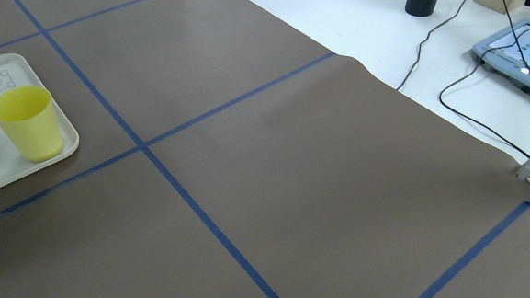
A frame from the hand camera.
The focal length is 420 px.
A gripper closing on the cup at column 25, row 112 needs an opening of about 7.1 centimetres.
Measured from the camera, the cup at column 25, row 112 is 58.4 centimetres away.
